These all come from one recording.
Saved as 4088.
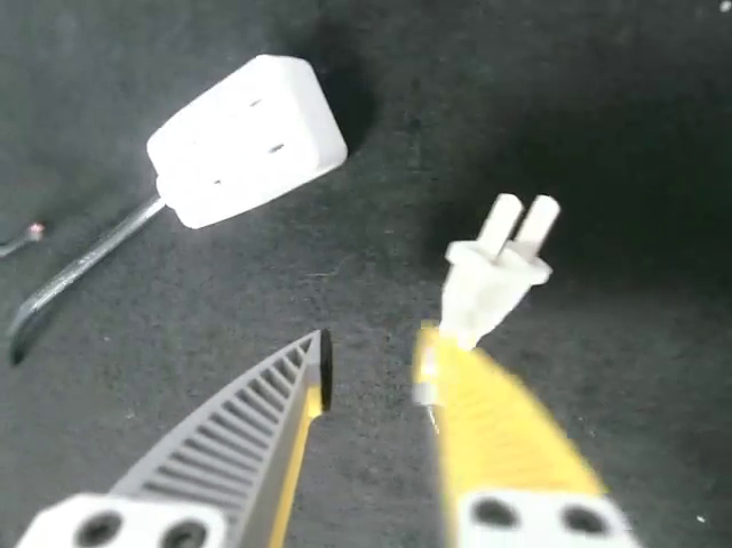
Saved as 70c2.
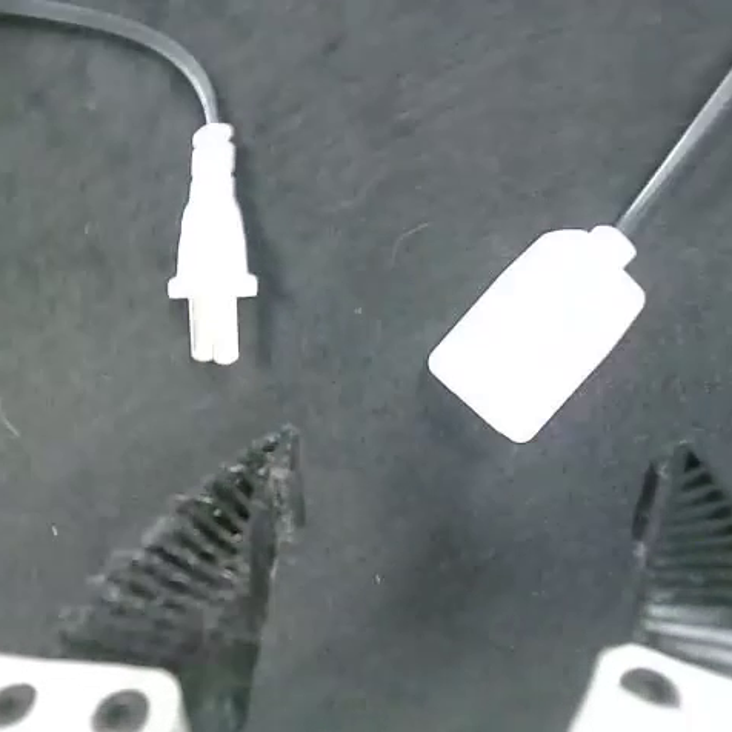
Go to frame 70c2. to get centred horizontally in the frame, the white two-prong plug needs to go right.
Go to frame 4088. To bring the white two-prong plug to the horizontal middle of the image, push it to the left.
